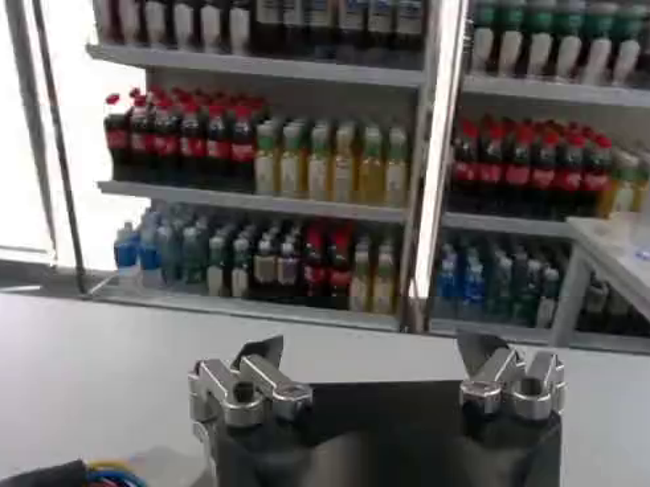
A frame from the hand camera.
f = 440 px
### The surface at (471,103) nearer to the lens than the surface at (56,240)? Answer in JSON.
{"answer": true}

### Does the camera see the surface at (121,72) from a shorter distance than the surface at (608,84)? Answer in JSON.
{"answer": false}

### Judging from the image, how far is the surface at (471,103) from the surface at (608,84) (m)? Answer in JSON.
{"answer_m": 0.40}

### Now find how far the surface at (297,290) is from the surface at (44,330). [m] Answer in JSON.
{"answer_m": 0.88}

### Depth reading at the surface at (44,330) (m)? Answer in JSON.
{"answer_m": 0.48}

